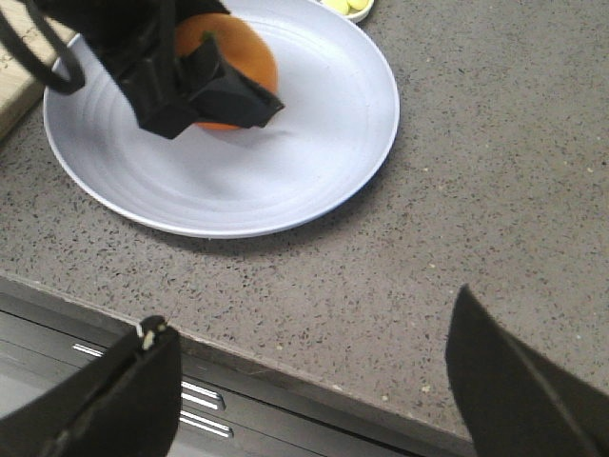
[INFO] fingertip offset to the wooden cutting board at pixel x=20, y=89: 192 mm left / 40 mm up / 226 mm forward.
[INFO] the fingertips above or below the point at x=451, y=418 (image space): Above.
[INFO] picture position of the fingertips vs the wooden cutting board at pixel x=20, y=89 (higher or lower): Lower.
